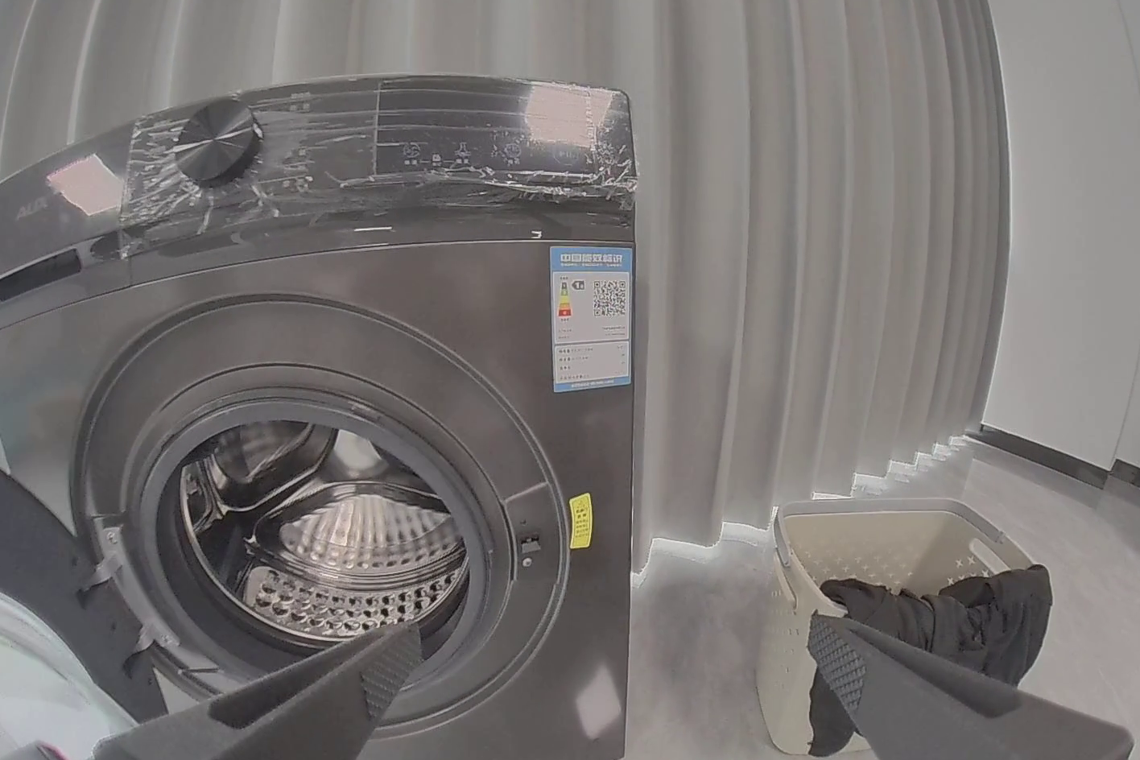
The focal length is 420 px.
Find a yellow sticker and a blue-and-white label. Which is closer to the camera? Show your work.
Yellow sticker: pixel (579, 520), depth: about 36.2 cm
Blue-and-white label: pixel (589, 317), depth: about 31.2 cm
Depths: 31.2 < 36.2
Answer: blue-and-white label
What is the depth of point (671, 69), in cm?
68.4
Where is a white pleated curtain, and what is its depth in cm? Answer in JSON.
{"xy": [799, 200], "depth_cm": 83.4}
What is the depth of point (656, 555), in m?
1.06
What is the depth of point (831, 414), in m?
1.19
